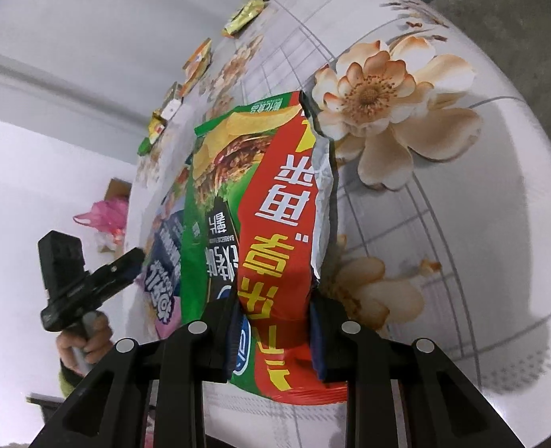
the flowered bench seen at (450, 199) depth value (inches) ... 3.1
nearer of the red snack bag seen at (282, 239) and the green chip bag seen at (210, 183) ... red snack bag
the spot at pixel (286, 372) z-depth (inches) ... 3.5
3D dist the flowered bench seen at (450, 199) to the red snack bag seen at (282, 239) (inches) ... 2.8
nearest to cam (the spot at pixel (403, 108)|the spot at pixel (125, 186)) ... spot at pixel (403, 108)
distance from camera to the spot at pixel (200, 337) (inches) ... 2.7
